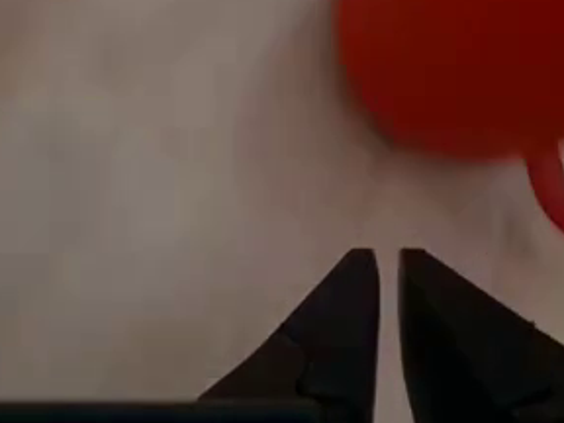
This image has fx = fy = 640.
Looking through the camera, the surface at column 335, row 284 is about 0.088 m away.
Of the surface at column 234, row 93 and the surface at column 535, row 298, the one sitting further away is the surface at column 535, row 298.
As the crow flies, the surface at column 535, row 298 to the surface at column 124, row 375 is 0.128 m.
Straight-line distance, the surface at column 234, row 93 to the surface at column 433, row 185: 0.068 m.
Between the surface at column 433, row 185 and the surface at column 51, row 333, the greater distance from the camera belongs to the surface at column 433, row 185.
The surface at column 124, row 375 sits 0.152 m from the camera.
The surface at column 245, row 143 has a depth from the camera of 0.172 m.
